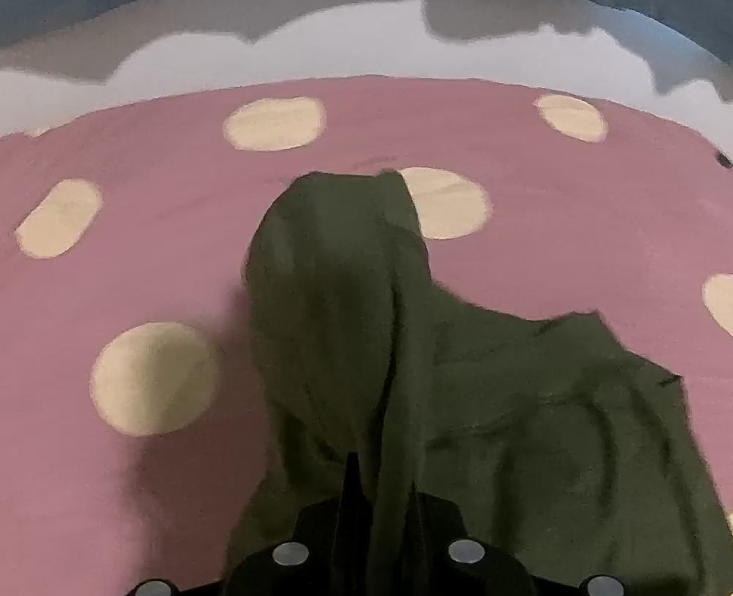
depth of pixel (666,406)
267 millimetres

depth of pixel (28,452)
257 millimetres

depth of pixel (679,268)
402 millimetres

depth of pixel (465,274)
371 millimetres

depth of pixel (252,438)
283 millimetres

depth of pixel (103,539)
232 millimetres

